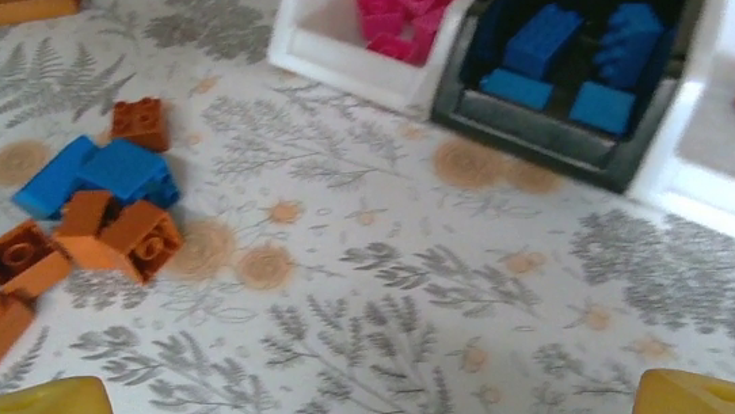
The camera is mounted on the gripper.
Gripper fingertips to the orange brick seen at <143, 239>, straight line: more than 40 cm? (yes/no)
No.
Is the blue brick seen at <53, 186> positioned left of the gripper? (yes/no)
Yes.
